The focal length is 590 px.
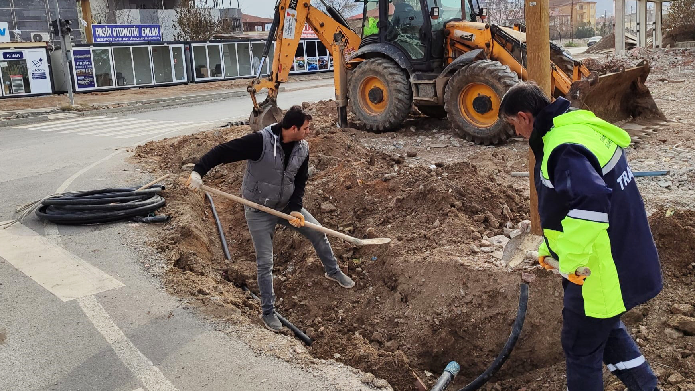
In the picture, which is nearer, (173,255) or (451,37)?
(173,255)

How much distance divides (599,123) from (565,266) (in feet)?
2.44

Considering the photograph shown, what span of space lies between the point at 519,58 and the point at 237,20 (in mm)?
46128

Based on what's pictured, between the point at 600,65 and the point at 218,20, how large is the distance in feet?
137

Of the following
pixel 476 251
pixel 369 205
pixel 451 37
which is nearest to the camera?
pixel 476 251

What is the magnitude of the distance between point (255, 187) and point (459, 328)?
214 centimetres

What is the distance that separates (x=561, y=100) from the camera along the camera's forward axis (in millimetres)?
3055

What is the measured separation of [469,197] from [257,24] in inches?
2488

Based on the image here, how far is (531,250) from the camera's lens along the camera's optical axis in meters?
5.24

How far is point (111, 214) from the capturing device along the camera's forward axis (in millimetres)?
7150

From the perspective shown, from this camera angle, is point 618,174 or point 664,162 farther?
point 664,162

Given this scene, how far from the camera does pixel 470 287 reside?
16.7 feet

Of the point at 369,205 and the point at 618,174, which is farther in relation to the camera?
the point at 369,205

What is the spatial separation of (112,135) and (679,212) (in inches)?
544

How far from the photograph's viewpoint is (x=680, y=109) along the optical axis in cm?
1292

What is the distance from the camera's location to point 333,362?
4.21 meters

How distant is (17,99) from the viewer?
90.6 feet

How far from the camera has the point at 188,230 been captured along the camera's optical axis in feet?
22.3

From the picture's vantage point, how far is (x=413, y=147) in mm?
11227

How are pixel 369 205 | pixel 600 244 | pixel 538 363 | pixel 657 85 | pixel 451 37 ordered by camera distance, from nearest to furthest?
1. pixel 600 244
2. pixel 538 363
3. pixel 369 205
4. pixel 451 37
5. pixel 657 85

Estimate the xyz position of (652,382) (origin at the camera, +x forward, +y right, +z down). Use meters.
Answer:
(3.24, 1.68, 1.03)

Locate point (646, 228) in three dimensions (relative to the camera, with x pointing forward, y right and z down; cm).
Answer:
(304, 154, 17)

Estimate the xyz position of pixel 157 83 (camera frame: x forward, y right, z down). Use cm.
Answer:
(3341, -1076, -638)
